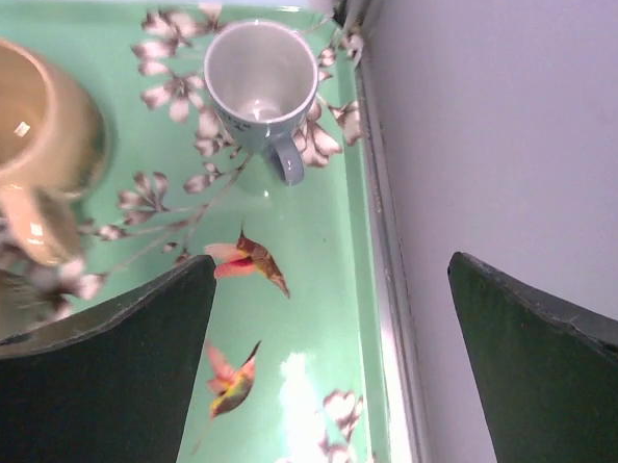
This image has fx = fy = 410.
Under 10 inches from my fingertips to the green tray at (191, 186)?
yes
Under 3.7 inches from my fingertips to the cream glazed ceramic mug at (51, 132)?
no
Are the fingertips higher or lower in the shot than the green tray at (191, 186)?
lower
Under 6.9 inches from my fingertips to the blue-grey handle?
yes
